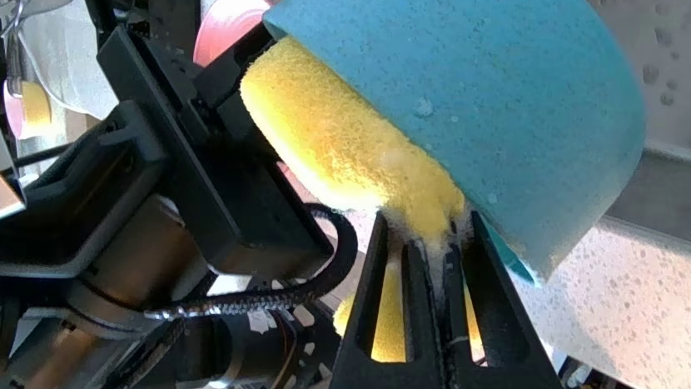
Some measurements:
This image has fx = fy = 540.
closer: the spot at pixel (325, 341) or the spot at pixel (585, 341)	The spot at pixel (585, 341).
larger camera distance the spot at pixel (655, 33) or the spot at pixel (31, 55)	The spot at pixel (31, 55).
depth to the spot at pixel (231, 358)	55.9 cm.
depth at the spot at pixel (562, 341)	37.2 cm.
true distance the spot at pixel (655, 33) to the spot at pixel (31, 55)	111.3 cm.
the spot at pixel (661, 127) camera distance	50.2 cm.
